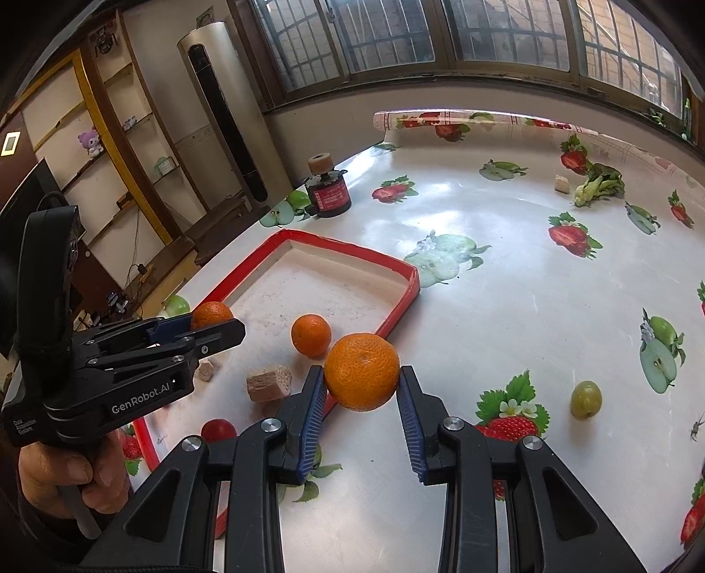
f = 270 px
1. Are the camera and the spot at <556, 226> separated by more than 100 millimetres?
yes
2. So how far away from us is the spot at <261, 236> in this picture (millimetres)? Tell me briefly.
Relative to the camera, the spot at <261, 236> sits at a depth of 379 millimetres.
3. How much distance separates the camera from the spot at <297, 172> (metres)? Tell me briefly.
The estimated depth of the spot at <297, 172> from the camera is 1.961 metres.
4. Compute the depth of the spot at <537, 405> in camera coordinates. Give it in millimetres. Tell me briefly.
Seen from the camera, the spot at <537, 405> lies at a depth of 155 millimetres.
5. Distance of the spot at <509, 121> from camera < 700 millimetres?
yes
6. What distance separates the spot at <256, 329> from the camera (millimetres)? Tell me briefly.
The camera sees the spot at <256, 329> at a depth of 269 millimetres.
